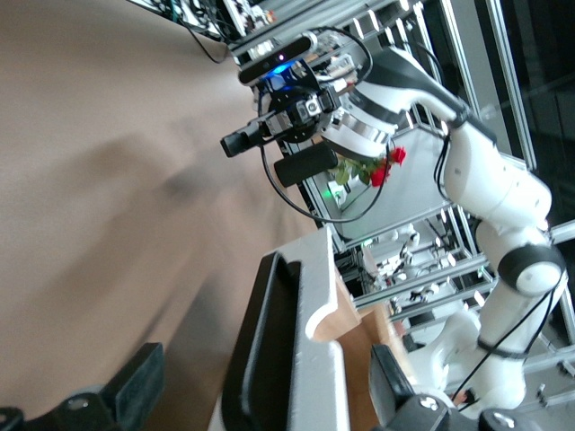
Give the pixel coordinates of a panel.
x=319, y=360
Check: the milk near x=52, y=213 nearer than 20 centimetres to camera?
not found
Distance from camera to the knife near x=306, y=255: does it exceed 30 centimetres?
not visible
I'd like to know the distance between pixel x=110, y=219 and pixel x=220, y=196. Round it. Spell it out.
thirty-one centimetres
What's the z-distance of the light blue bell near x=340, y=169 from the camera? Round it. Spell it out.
can't see any light blue bell
